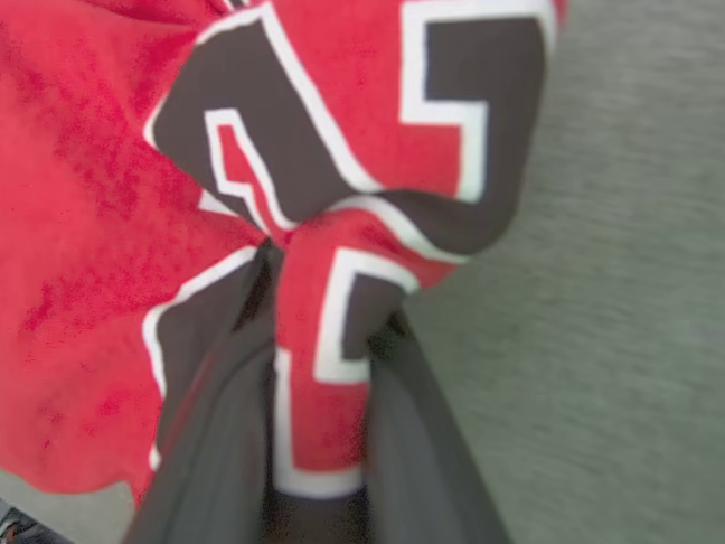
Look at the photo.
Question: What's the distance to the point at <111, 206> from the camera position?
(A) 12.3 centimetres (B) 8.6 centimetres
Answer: A

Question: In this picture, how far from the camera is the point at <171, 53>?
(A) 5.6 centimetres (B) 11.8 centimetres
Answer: B

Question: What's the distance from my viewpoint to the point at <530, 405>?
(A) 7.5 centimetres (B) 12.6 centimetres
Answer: B

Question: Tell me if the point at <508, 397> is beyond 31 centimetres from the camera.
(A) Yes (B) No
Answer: B

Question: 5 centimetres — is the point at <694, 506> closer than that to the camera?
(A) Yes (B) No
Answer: B

